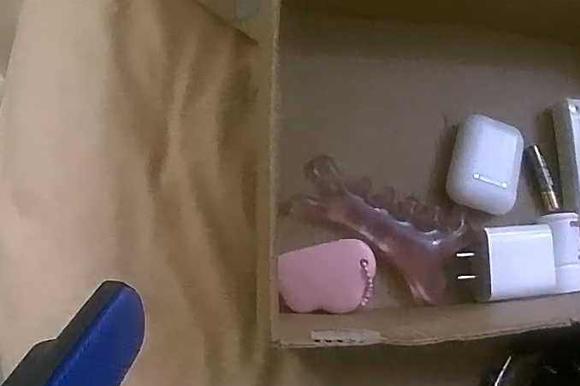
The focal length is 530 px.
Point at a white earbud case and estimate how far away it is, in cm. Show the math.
Location: (482, 161)
Edge pixels: (477, 210), (495, 120)
Span in pixels = sqrt((495 - 477)**2 + (210 - 120)**2) = 92 px
Physical span ~ 5.5 cm
Distance = focal length * physical span / span in pixels = 530 * 5.5 / 92 = 31.7 cm
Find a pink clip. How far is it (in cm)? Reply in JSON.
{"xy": [379, 225], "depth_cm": 28.6}
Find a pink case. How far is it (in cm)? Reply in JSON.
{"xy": [323, 277], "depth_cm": 25.9}
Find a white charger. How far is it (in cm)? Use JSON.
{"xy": [511, 264], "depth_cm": 27.7}
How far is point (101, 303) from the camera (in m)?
0.09
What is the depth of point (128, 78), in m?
0.31
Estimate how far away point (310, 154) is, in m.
0.29
